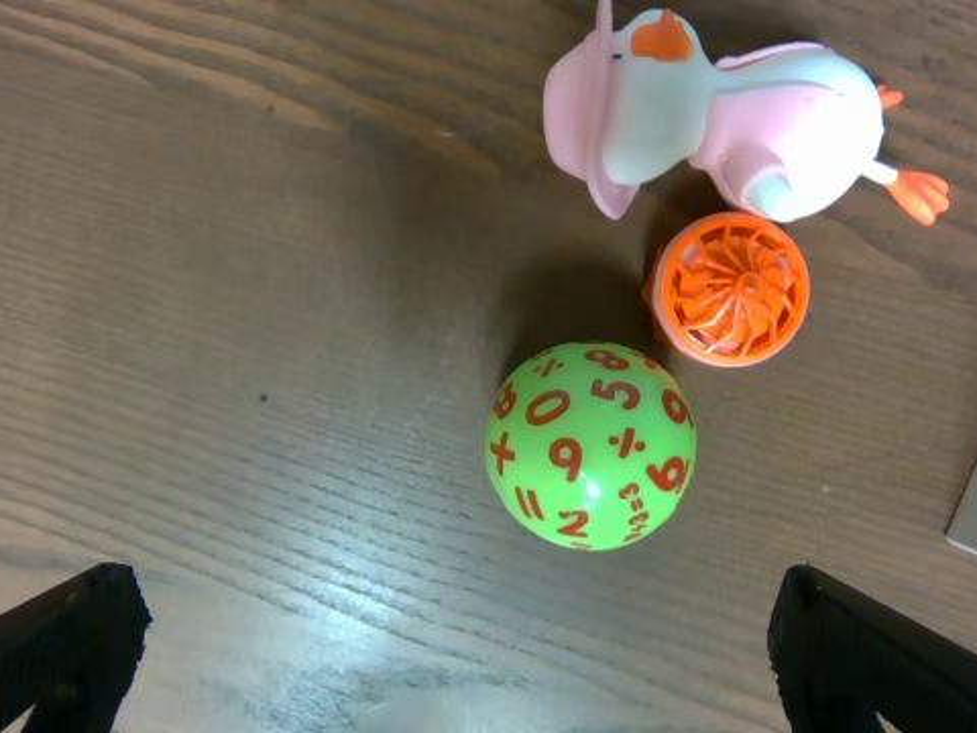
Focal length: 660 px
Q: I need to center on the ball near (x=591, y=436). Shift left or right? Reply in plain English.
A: The answer is right.
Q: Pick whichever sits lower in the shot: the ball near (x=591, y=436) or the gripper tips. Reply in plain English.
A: In the shot, the gripper tips appear lower than the ball near (x=591, y=436).
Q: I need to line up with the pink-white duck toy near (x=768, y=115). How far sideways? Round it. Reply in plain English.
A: 0.10 metres to the right, roughly.
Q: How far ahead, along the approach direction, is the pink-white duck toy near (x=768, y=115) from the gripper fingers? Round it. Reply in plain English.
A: 0.14 metres forward.
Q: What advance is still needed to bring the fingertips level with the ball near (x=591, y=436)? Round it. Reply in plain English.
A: 0.08 metres or so.
